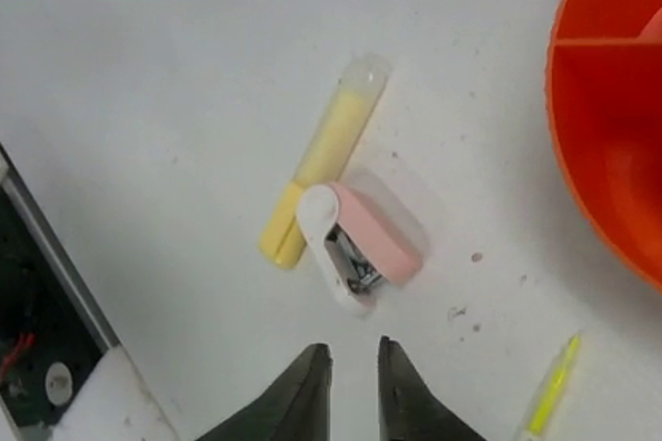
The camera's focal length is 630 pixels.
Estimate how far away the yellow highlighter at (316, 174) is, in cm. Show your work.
Real size ~ 12.0 cm
Edge pixels: (273, 261), (376, 55)
Size in the image = sqrt((376 - 273)**2 + (261 - 55)**2) = 230 px
Depth = focal length * real size / size in the image = 630 * 12.0 / 230 = 32.9 cm
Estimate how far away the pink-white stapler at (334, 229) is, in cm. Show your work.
Real size ~ 5.8 cm
Edge pixels: (303, 194), (381, 280)
Size in the image = sqrt((381 - 303)**2 + (280 - 194)**2) = 116 px
Depth = focal length * real size / size in the image = 630 * 5.8 / 116 = 31.5 cm
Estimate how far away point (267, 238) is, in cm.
33.7
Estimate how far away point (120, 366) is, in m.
0.41
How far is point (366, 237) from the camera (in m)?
0.30
